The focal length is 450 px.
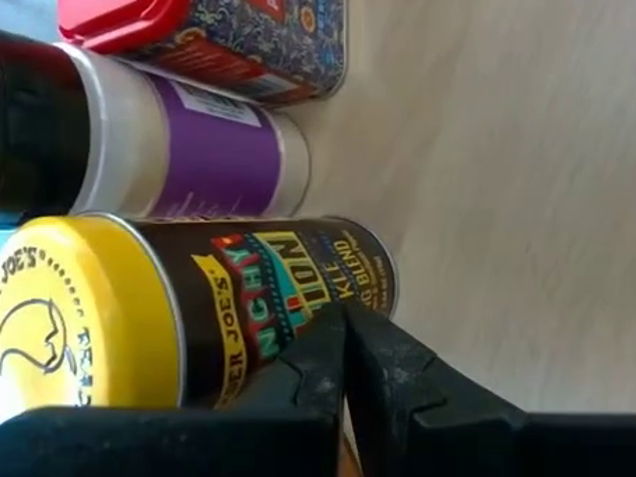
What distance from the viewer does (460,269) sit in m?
0.14

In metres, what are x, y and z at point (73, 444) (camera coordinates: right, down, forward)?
(-0.020, 0.017, 0.036)

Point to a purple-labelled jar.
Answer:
(132, 132)

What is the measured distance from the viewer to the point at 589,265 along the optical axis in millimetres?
122

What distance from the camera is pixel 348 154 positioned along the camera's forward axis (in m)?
0.16

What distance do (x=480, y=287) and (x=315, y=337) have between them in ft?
0.24

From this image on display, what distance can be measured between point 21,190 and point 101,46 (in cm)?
4.3

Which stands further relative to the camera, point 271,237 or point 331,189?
point 331,189

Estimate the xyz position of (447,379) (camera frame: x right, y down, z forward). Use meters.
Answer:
(0.019, 0.020, 0.066)

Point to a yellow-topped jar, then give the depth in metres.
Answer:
(91, 321), 0.066 metres

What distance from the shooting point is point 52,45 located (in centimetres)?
9.6

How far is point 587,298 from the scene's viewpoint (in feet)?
0.40

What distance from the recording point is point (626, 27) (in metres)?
0.12

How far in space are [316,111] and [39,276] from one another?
0.11 metres

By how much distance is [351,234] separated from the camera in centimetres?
13.6

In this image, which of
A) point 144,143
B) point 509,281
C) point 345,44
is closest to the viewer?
point 144,143

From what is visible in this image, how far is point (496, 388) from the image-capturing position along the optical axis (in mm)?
135

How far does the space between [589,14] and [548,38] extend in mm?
10

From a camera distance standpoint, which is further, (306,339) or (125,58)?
(125,58)
